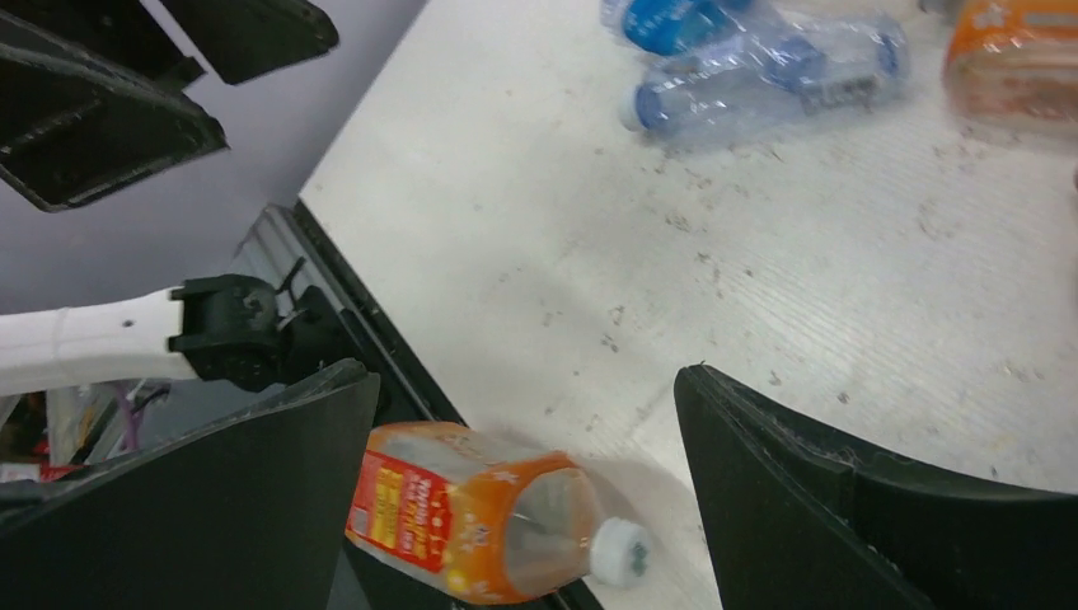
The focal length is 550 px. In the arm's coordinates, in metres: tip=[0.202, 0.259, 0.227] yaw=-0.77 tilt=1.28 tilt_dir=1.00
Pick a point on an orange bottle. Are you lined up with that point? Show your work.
Orange bottle: pixel (477, 511)
Going straight down, the gripper lands at: (744, 442)
Gap right in the picture ≈ -0.100 m
Gap up in the picture ≈ -0.037 m
Picture right, in the arm's axes = (cos(yaw), sin(yaw)) = (cos(-0.77), sin(-0.77)) = (0.718, -0.696)
Picture up, in the arm's axes = (-sin(yaw), cos(yaw)) = (0.696, 0.718)
Move = gap right × picture right + gap up × picture up = -0.100 × (0.718, -0.696) + (-0.037) × (0.696, 0.718) = (-0.098, 0.043) m
Target = tip + move = (0.202, 0.259) + (-0.098, 0.043) = (0.104, 0.302) m
Length of the move = √((-0.098)² + 0.043²) = 0.107 m
Lined up (within 0.02 m)? 0.107 ≥ 0.02, so no
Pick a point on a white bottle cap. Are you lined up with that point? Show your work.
White bottle cap: pixel (619, 552)
Going straight down, the gripper lands at: (744, 442)
Gap right in the picture ≈ -0.060 m
Gap up in the picture ≈ -0.058 m
Picture right, in the arm's axes = (cos(yaw), sin(yaw)) = (cos(-0.77), sin(-0.77)) = (0.718, -0.696)
Picture up, in the arm's axes = (-sin(yaw), cos(yaw)) = (0.696, 0.718)
Move = gap right × picture right + gap up × picture up = -0.060 × (0.718, -0.696) + (-0.058) × (0.696, 0.718) = (-0.083, 0.000) m
Target = tip + move = (0.202, 0.259) + (-0.083, 0.000) = (0.119, 0.259) m
Length of the move = √((-0.083)² + 0.000²) = 0.083 m
Lined up (within 0.02 m)? 0.083 ≥ 0.02, so no
